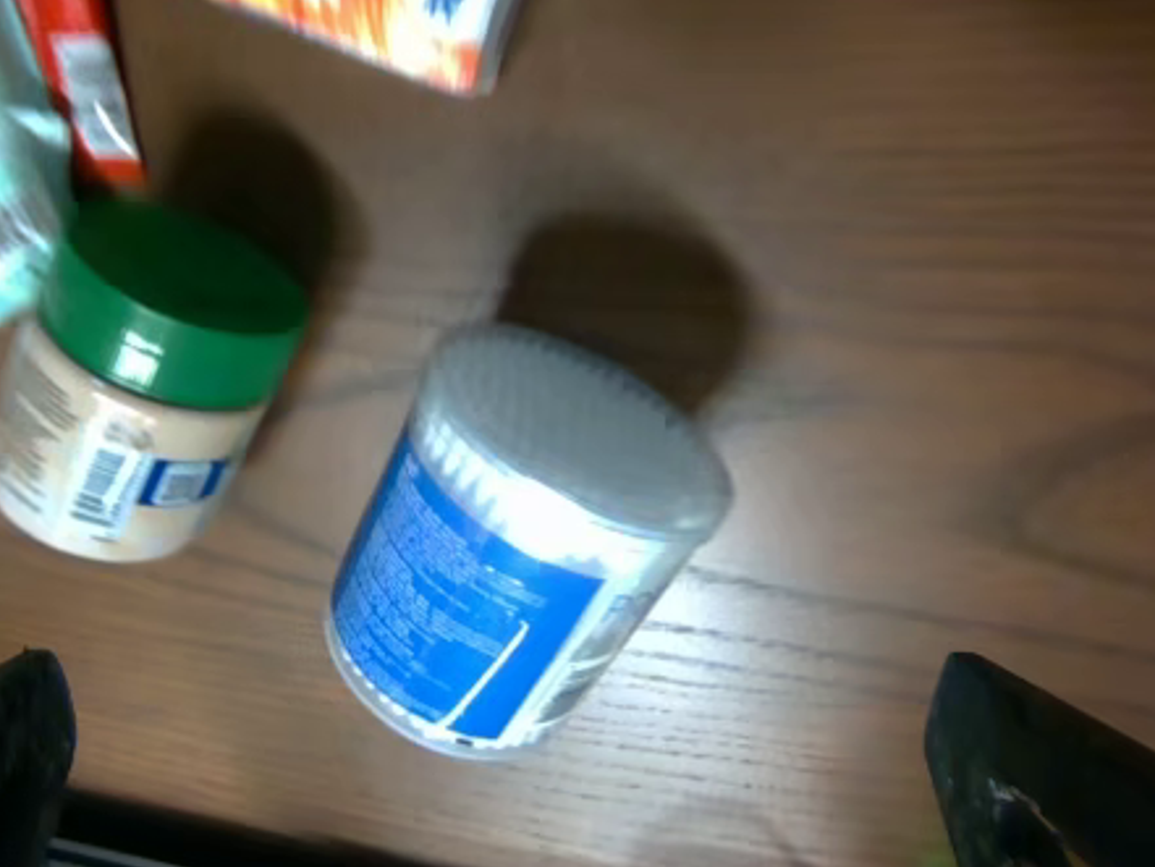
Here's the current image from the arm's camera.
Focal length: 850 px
Query: need width of the green-lidded jar seen at x=158, y=341
Roughly is fine. Say it as you would aloud.
Result: Six centimetres.
Query: Length of the green-lidded jar seen at x=158, y=341 (longest side)? Roughly is fine. Say it as you would aloud.
Result: Ten centimetres.
Query: The green-lidded jar seen at x=158, y=341 is how far from the camera? Roughly is fine. Say it as you would aloud.
Result: Twenty centimetres.
